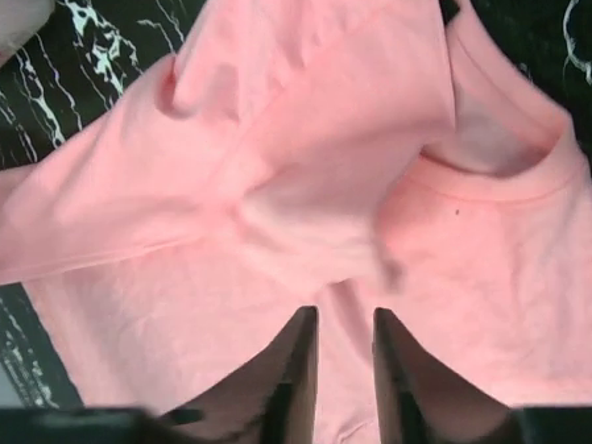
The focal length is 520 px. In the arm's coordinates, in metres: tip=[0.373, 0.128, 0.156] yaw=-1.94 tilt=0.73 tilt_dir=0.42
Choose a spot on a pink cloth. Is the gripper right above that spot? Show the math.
Pink cloth: pixel (269, 174)
Going straight down, the gripper lands at: (491, 205)
Offset right in the image ≈ -0.135 m
Offset up in the image ≈ 0.002 m
Image right, in the arm's axes = (cos(yaw), sin(yaw)) = (cos(-1.94), sin(-1.94)) = (-0.361, -0.933)
Image up, in the arm's axes = (-sin(yaw), cos(yaw)) = (0.933, -0.361)
Move = offset right × image right + offset up × image up = -0.135 × (-0.361, -0.933) + 0.002 × (0.933, -0.361) = (0.051, 0.125) m
Goal = tip + move = (0.373, 0.128) + (0.051, 0.125) = (0.424, 0.253) m
Length of the move = √(0.051² + 0.125²) = 0.135 m
Lined up (within 0.02 m)? 0.135 ≥ 0.02, so no
